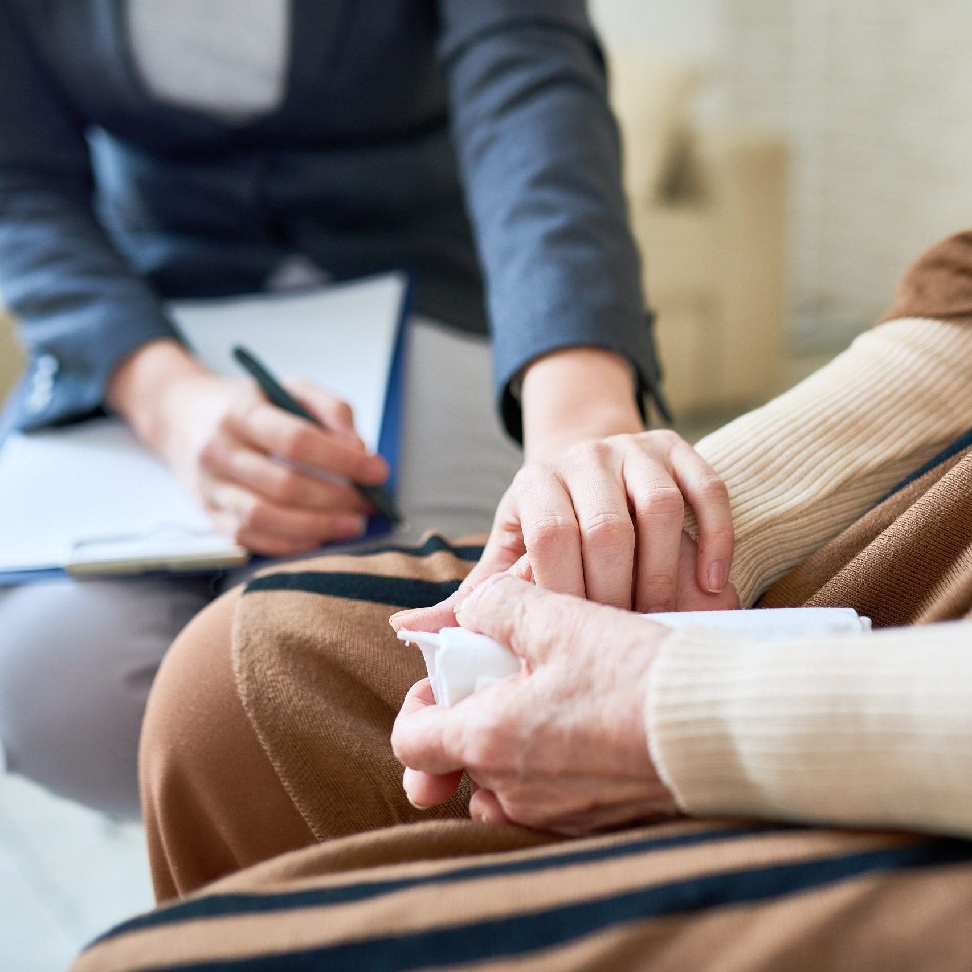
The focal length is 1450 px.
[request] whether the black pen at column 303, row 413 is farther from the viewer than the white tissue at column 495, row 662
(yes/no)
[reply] yes
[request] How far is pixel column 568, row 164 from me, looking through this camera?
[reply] 80.2 centimetres
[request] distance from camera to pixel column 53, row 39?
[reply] 90.3 centimetres
